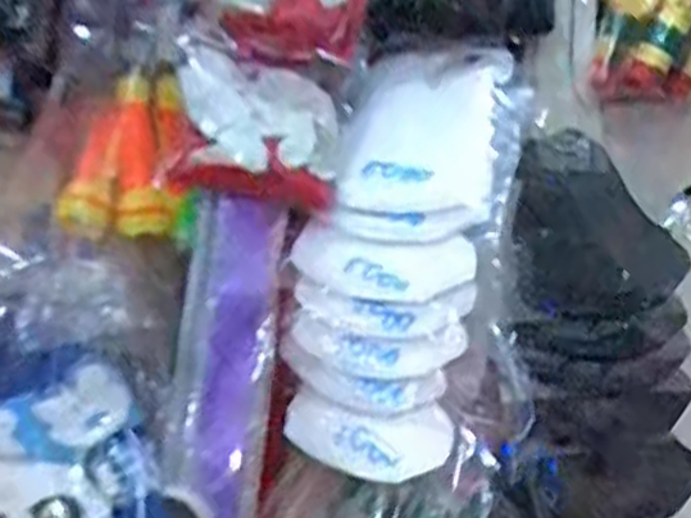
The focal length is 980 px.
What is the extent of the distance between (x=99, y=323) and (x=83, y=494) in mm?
106

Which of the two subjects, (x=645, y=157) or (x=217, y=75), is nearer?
(x=217, y=75)

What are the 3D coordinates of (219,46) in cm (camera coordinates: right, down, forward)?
(-7.9, -13.4, 62.5)

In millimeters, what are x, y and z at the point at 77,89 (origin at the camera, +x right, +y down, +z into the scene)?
(-167, -106, 617)

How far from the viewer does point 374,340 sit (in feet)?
2.062

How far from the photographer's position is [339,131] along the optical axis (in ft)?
2.091

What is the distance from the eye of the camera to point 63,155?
632 mm

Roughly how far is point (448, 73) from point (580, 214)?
12.7 centimetres

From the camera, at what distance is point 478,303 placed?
0.602 m

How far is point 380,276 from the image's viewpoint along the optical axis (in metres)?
0.617

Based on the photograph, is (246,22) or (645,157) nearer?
(246,22)

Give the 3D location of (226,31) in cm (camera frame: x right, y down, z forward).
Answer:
(-7.4, -14.2, 61.7)

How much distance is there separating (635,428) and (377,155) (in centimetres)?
24.5

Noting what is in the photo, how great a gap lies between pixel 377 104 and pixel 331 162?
4.9 centimetres

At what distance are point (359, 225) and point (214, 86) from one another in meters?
0.127

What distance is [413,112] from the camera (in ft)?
2.111

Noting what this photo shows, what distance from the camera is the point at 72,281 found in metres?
0.633

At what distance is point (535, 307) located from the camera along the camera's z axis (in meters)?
0.615

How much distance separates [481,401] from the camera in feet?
1.994
